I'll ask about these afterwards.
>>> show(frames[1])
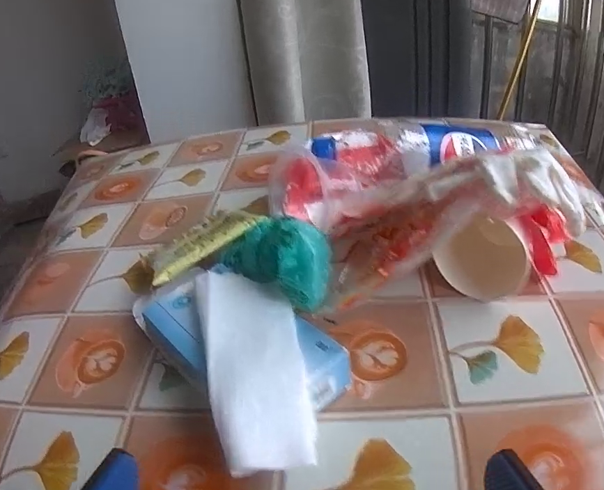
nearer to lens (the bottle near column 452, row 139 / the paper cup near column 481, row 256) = paper cup
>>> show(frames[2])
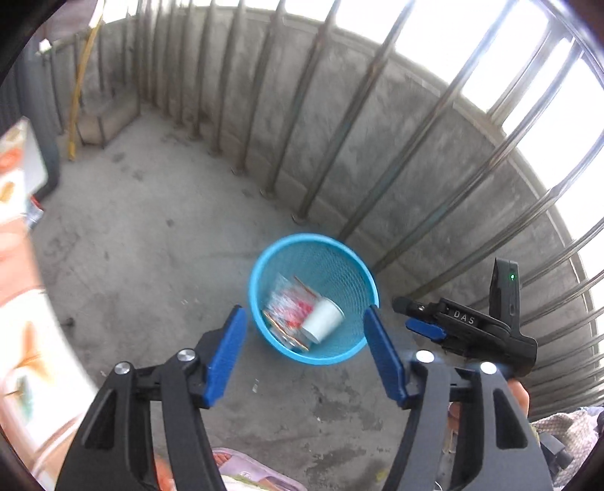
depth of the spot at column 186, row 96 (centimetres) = 69.8
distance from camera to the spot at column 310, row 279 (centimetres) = 54.3
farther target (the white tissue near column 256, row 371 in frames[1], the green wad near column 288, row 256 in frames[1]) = green wad
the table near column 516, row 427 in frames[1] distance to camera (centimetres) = 20.5
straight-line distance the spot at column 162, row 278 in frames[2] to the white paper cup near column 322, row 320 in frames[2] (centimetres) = 42.1
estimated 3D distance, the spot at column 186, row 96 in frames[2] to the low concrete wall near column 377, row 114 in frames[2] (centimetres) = 75.1
